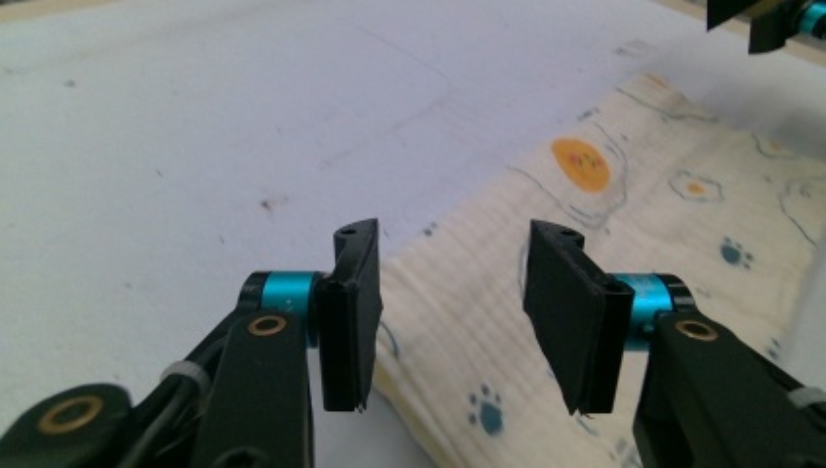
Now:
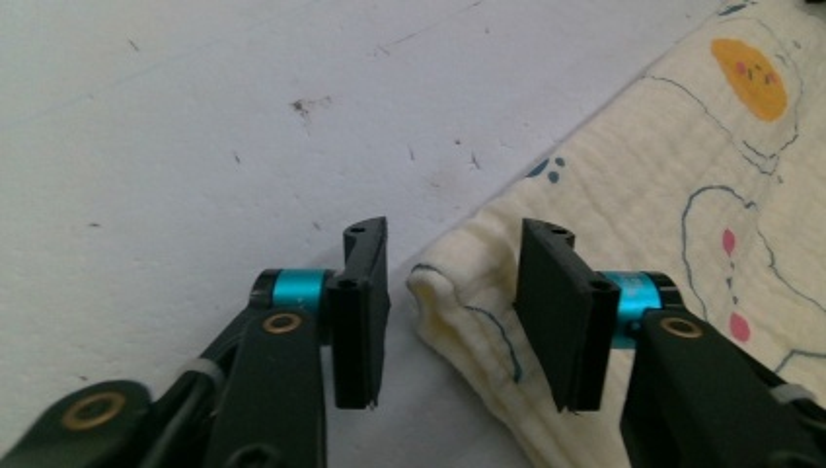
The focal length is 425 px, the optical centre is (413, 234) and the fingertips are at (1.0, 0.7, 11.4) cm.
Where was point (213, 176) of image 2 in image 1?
[205, 252]
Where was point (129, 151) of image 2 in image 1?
[151, 239]
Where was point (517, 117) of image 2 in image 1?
[419, 202]
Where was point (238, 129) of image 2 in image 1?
[224, 221]
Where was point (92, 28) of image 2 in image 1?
[134, 163]
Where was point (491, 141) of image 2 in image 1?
[398, 218]
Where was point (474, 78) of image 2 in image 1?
[391, 177]
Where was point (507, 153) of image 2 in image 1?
[408, 225]
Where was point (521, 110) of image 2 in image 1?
[422, 196]
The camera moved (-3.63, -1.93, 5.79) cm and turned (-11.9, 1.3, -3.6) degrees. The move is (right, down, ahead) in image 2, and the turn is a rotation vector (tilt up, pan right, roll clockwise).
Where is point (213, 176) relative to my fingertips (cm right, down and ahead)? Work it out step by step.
Match in image 1: (205, 252)
Lens distortion: small
Without the rotation = (205, 252) rotated by (11.9, -1.3, 3.6) degrees = (191, 149)
Parallax in y = 149 - 176 = -27 px
Pixels from centre = 149 - 234 = -85 px
Depth = (focal length × move down - pixels from centre × move ahead) / parallax = (425 × (-1.93) - (-85) × 5.79) / (-27) = (-820.25 - (-492.15)) / (-27) = -328.1 / (-27) = 12.2 cm
Right of the camera = (x - centre x) × depth / focal length = (213 - 413) × 12.2 / 425 = -5.7 cm
Down from the camera = (y - centre y) × depth / focal length = (176 - 234) × 12.2 / 425 = -1.7 cm
From the fingertips = (right, down, depth) - fingertips = (-5.7, -1.7, 12.2) - (1.0, 0.7, 11.4) = (-6.7, -2.4, 0.8) cm
Would the fingertips close on that exact spot? no
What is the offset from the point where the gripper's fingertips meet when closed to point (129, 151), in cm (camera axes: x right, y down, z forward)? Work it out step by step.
Match in image 1: (151, 239)
Lens distortion: small
Without the rotation = (151, 239) rotated by (11.9, -1.3, 3.6) degrees = (134, 131)
Parallax in y = 131 - 151 = -20 px
Pixels from centre = 131 - 234 = -103 px
Depth = (focal length × move down - pixels from centre × move ahead) / parallax = (425 × (-1.93) - (-103) × 5.79) / (-20) = (-820.25 - (-596.37)) / (-20) = -223.88 / (-20) = 11.2 cm
Right of the camera = (x - centre x) × depth / focal length = (129 - 413) × 11.2 / 425 = -7.5 cm
Down from the camera = (y - centre y) × depth / focal length = (151 - 234) × 11.2 / 425 = -2.2 cm
From the fingertips = (right, down, depth) - fingertips = (-7.5, -2.2, 11.2) - (1.0, 0.7, 11.4) = (-8.5, -2.9, -0.2) cm
Would the fingertips close on that exact spot? no
